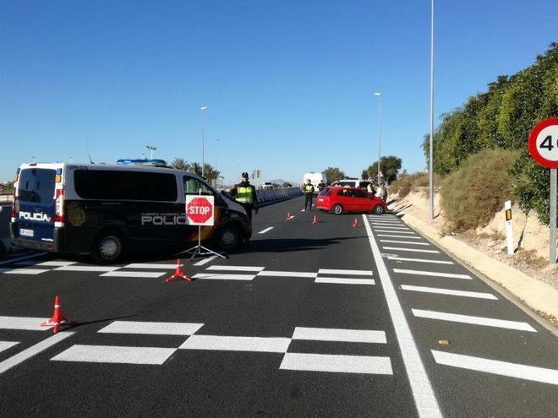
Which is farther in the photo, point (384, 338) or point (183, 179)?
point (183, 179)

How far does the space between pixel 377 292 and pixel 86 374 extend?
5.26m

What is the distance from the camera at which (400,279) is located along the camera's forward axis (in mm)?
10752

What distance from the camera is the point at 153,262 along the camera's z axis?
1281 centimetres

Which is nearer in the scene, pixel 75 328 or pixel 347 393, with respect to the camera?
pixel 347 393

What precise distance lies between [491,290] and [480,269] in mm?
2639

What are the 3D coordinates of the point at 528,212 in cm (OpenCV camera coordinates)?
(607, 8, 1397)

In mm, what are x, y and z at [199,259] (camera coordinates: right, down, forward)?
(-1781, 1136, 13259)

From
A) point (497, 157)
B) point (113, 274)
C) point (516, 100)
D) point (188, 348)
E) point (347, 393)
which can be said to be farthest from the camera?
point (516, 100)

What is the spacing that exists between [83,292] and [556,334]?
22.1 ft

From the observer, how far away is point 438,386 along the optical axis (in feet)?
16.6

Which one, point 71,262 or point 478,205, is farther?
point 478,205

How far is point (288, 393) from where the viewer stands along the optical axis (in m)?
4.85

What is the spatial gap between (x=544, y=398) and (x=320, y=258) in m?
8.84

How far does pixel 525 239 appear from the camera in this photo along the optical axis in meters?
13.4

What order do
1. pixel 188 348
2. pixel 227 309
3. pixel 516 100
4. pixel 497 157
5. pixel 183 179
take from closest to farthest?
1. pixel 188 348
2. pixel 227 309
3. pixel 183 179
4. pixel 497 157
5. pixel 516 100

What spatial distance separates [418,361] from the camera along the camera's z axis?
574 centimetres

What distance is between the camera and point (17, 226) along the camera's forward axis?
40.8 feet

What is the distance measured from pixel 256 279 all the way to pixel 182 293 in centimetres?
178

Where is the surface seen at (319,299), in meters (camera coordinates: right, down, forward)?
(0.60, 1.35, 8.77)

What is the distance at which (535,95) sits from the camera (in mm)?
17945

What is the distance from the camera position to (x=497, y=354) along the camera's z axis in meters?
6.06

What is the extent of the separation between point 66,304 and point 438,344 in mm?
5060
